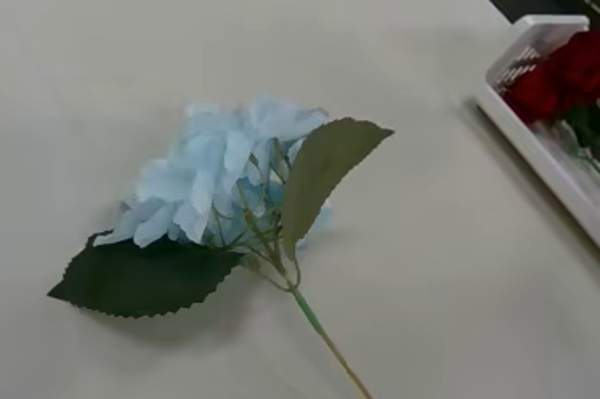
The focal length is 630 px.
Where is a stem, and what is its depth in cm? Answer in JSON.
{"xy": [305, 308], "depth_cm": 41.5}
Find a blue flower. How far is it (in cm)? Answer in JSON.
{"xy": [207, 180], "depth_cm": 32.9}
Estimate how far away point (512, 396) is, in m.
0.488
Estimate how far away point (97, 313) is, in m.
0.336
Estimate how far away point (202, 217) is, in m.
0.319
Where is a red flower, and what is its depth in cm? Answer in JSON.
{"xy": [592, 66], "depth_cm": 77.7}
